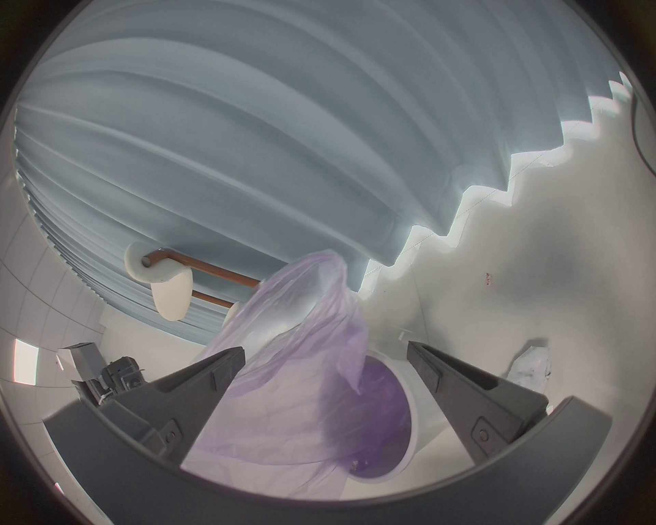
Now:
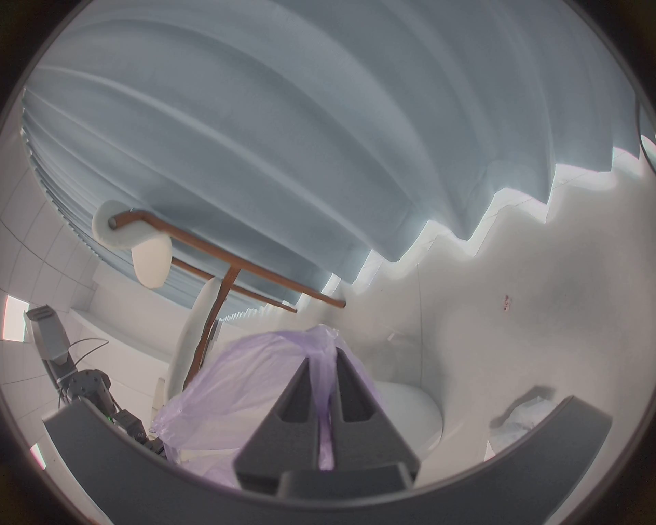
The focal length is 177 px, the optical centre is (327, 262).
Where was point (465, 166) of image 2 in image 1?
[432, 177]
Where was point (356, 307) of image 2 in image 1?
[365, 310]
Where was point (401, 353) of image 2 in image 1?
[410, 340]
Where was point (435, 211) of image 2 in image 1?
[415, 217]
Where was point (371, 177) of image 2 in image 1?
[360, 199]
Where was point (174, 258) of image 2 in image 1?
[194, 291]
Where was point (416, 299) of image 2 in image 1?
[414, 293]
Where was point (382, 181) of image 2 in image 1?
[369, 201]
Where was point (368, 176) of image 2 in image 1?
[357, 199]
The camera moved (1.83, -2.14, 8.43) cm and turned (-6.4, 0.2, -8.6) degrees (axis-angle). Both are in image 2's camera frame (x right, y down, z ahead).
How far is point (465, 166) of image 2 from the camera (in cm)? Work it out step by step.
Same point in image 1: (432, 177)
Lens distortion: too large to triangulate
Depth by eye ≈ 26.9 cm
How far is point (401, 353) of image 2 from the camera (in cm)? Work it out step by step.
Same point in image 1: (410, 340)
Lens distortion: too large to triangulate
Depth by eye ≈ 38.2 cm
